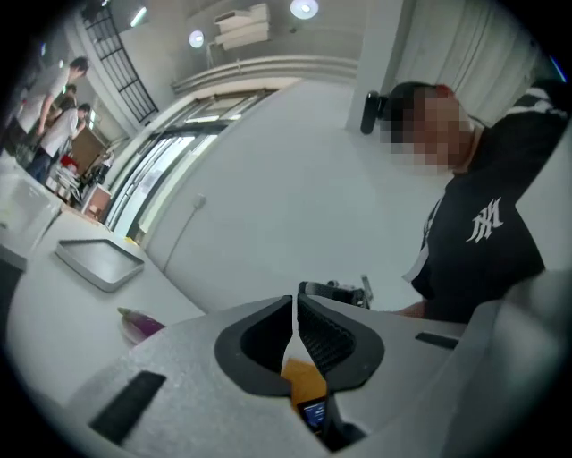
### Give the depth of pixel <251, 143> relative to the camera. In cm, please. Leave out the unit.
97

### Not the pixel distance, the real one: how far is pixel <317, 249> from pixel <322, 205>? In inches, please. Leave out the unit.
10

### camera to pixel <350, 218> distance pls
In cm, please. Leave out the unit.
68

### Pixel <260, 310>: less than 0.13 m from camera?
Yep

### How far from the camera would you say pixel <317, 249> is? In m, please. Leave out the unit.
0.64

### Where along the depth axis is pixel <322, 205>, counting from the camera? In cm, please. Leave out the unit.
72

